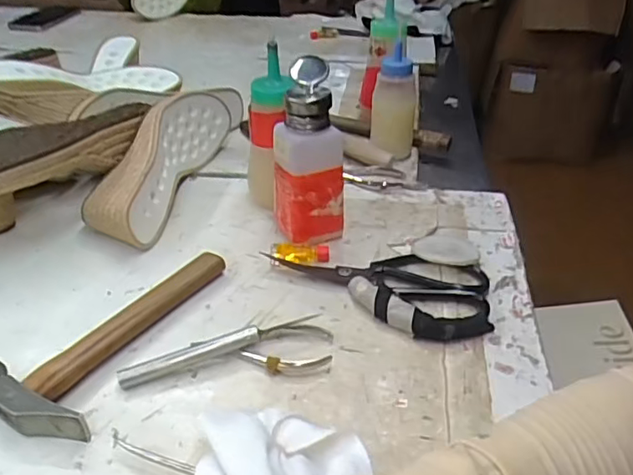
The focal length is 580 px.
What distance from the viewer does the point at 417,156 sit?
0.697 metres

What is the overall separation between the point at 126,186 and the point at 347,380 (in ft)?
0.911

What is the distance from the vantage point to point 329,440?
0.332 metres

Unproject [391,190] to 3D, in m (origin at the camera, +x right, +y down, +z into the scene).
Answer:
(0.081, -0.051, 0.616)

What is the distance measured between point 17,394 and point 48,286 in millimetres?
145

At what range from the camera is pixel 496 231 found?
553 millimetres

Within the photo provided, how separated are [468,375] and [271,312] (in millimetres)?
159

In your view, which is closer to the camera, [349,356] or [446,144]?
[349,356]

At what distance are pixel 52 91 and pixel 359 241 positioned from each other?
1.277 feet

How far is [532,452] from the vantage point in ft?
0.886

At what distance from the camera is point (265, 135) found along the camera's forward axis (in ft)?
1.779

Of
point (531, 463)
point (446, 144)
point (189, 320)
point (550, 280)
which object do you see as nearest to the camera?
point (531, 463)

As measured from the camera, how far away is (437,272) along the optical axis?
0.496m

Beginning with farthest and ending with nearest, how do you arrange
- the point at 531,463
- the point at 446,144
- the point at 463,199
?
the point at 446,144 > the point at 463,199 > the point at 531,463

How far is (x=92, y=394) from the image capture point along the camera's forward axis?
0.391 metres

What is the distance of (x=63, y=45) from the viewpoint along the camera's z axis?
1064 mm

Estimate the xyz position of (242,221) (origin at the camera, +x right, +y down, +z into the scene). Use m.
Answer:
(-0.074, -0.016, 0.570)

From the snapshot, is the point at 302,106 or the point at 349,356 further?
the point at 302,106

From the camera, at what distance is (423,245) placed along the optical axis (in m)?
0.519

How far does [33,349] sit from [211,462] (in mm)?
191

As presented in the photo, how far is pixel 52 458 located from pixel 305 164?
0.292m

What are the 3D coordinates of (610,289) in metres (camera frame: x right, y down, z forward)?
(1.097, 0.195, 2.148)

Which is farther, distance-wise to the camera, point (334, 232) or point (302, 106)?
point (334, 232)
